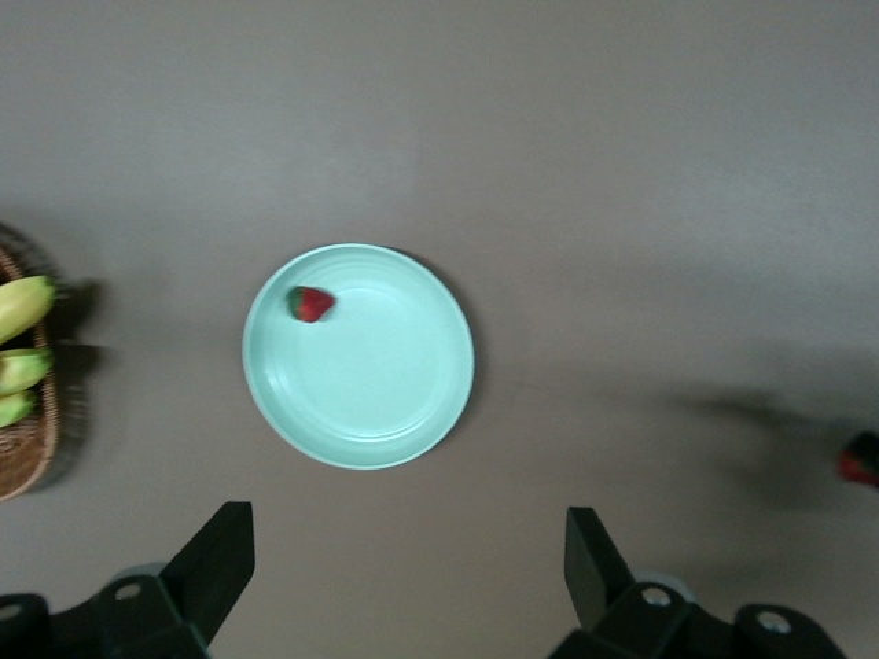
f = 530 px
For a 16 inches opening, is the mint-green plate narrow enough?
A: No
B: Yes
B

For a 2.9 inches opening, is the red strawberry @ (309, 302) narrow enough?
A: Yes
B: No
A

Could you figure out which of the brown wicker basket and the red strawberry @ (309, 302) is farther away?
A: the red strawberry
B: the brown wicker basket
B

